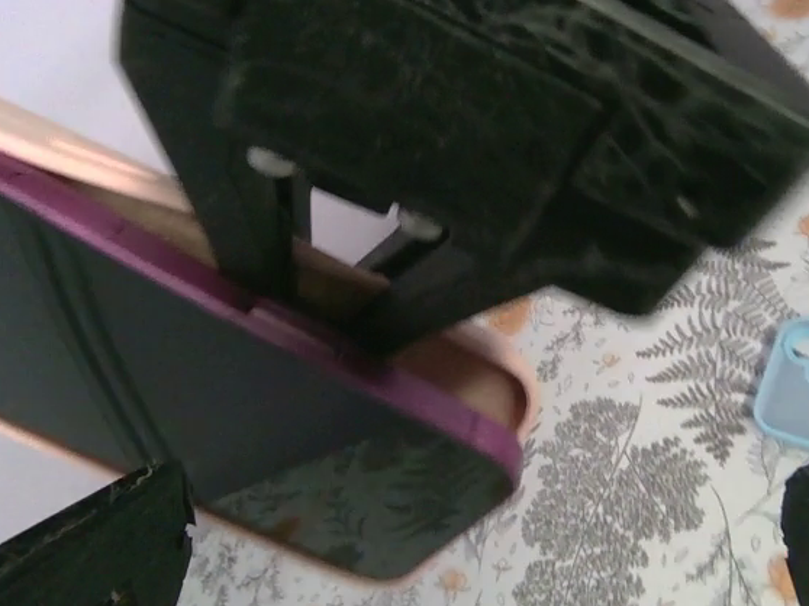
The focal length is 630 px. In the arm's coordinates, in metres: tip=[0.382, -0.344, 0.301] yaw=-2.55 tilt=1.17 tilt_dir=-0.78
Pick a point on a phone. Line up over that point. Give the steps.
Phone: at (38, 309)
Going straight down, the gripper lands: below the picture
Gap right in the picture ≈ -0.069 m
Gap up in the picture ≈ 0.030 m
Picture right, in the arm's axes = (cos(yaw), sin(yaw)) = (cos(-2.55), sin(-2.55)) = (-0.830, -0.558)
Picture up, in the arm's axes = (-sin(yaw), cos(yaw)) = (0.558, -0.830)
Move = gap right · picture right + gap up · picture up = -0.069 · (-0.830, -0.558) + 0.030 · (0.558, -0.830) = (0.074, 0.014) m
New position = tip + move = (0.382, -0.344) + (0.074, 0.014) = (0.456, -0.330) m
Length of the move = √(0.074² + 0.014²) = 0.075 m
Lined up already (within 0.02 m)? 0.075 ≥ 0.02, so no
